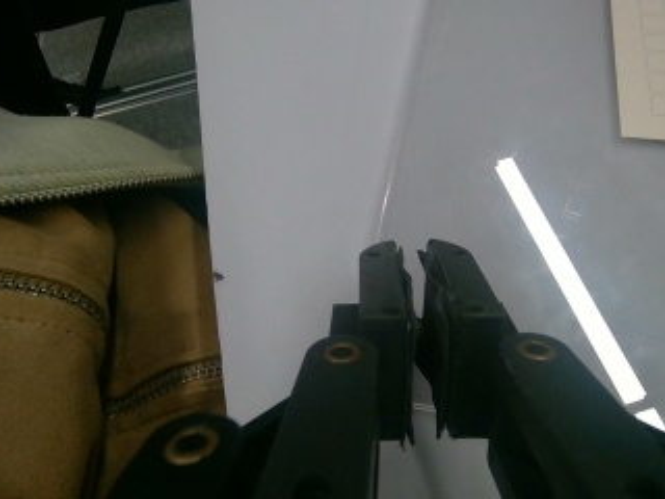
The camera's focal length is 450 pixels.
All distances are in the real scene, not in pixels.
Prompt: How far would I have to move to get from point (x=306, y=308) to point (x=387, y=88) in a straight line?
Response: 95 mm

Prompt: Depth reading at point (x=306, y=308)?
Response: 152 mm

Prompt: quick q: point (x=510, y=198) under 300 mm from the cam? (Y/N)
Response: Y

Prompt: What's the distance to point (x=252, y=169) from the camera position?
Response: 178 mm

